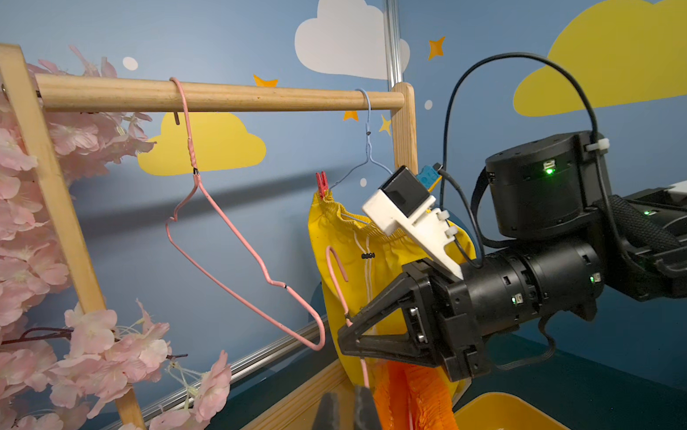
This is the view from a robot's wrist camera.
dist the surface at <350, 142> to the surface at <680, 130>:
63.1 centimetres
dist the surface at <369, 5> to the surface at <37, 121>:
78.3 centimetres
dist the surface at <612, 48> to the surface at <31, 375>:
91.9 centimetres
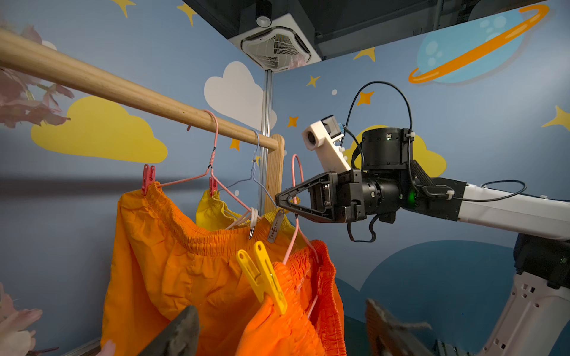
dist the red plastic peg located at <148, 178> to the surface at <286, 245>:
28.5 centimetres
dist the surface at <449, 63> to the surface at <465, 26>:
9.1 centimetres
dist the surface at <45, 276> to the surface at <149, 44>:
52.0 centimetres
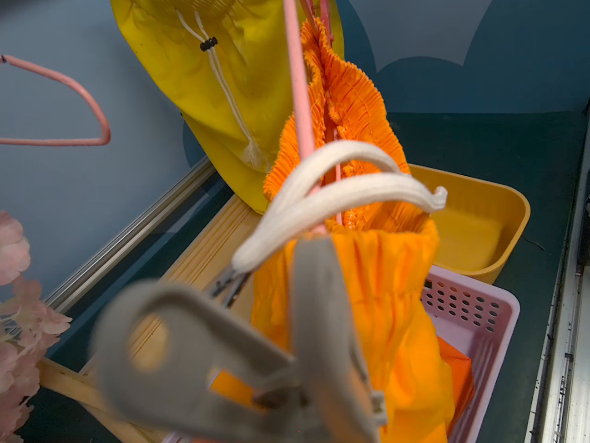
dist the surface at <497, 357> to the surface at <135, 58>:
71.7 centimetres
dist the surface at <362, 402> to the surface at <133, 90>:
69.4 centimetres
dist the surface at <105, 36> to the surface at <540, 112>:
82.3 centimetres
